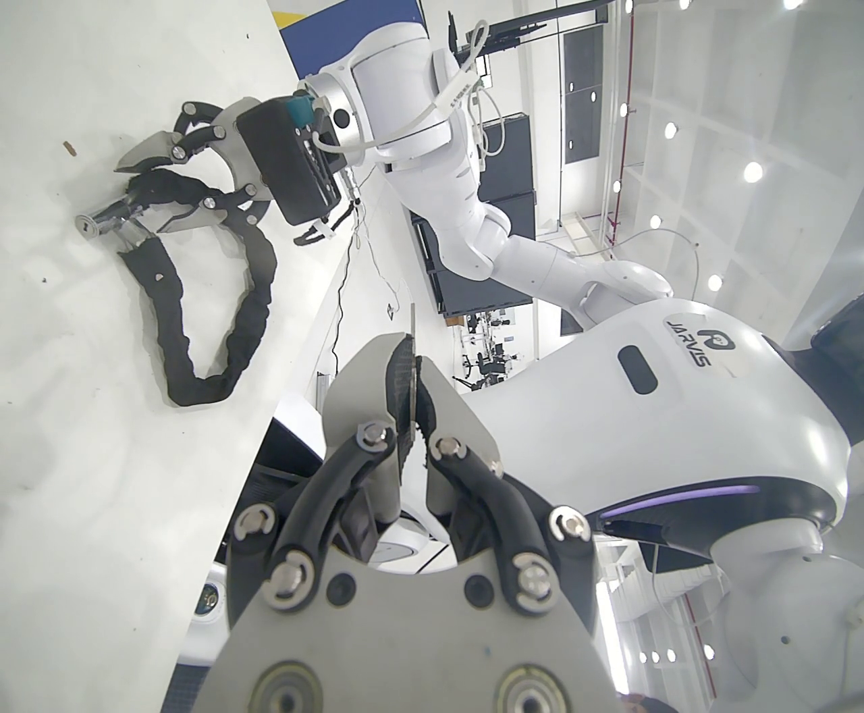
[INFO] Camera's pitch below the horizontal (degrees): 11
